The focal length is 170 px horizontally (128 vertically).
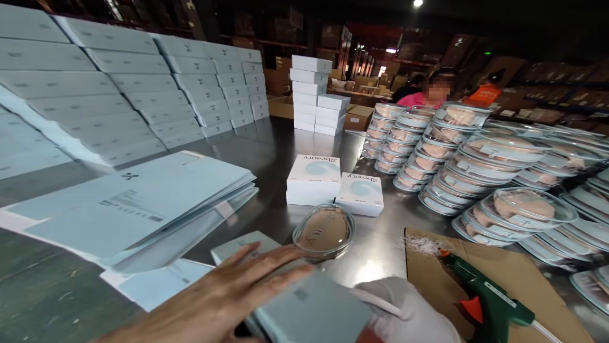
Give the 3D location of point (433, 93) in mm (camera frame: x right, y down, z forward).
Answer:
(897, -727, 1034)

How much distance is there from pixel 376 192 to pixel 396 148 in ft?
0.913

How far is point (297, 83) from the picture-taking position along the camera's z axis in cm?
92.4

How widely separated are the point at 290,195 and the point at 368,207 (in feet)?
0.730

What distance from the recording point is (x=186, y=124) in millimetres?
864

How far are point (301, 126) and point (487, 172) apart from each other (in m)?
1.008

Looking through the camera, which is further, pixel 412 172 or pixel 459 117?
pixel 412 172

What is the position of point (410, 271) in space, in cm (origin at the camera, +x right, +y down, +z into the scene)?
(23.3, 29.5, 32.2)

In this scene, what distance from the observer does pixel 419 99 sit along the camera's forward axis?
1.089m

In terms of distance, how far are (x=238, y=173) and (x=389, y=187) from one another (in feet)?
1.980

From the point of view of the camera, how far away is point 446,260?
0.318m

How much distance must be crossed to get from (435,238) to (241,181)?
1.827 ft

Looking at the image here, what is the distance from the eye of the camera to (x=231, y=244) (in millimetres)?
266

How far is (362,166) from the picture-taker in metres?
0.865

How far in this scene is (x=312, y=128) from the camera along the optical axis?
1.106 m

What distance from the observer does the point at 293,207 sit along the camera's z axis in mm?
526

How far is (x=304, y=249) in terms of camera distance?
0.342 meters

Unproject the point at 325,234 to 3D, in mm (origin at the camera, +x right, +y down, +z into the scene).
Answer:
(46, 184, 365)

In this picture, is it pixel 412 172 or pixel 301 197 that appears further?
pixel 412 172

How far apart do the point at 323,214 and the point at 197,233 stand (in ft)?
0.936
